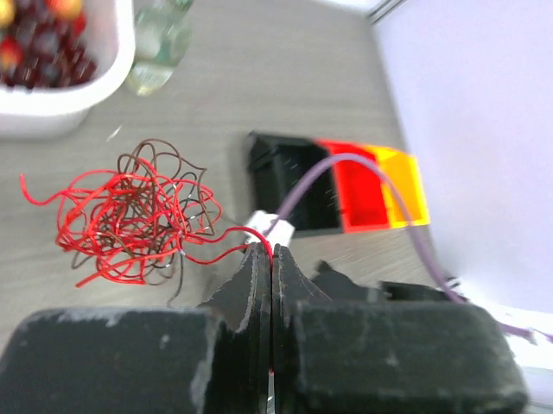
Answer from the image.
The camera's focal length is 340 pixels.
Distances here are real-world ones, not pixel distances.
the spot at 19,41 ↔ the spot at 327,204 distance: 438 mm
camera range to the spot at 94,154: 423 mm
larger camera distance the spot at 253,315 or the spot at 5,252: the spot at 5,252
